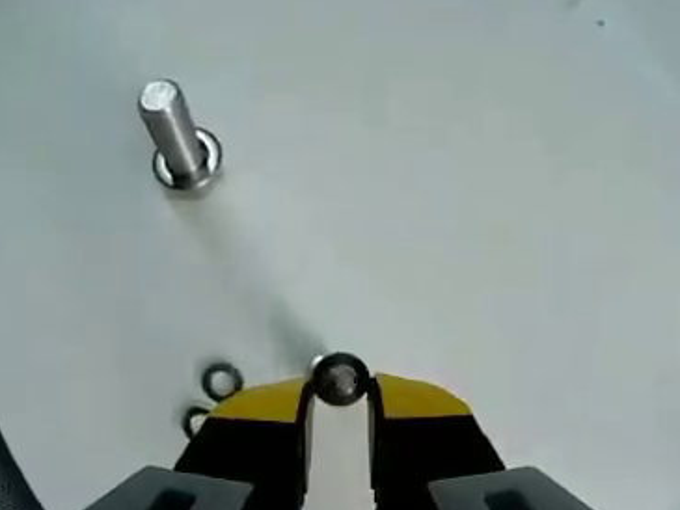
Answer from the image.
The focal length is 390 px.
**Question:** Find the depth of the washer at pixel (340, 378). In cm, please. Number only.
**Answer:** 12.5

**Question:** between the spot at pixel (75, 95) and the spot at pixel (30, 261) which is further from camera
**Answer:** spot at pixel (75, 95)

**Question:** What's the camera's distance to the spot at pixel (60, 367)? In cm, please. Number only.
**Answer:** 15.7

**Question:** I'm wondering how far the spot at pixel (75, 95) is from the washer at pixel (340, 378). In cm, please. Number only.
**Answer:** 23.9

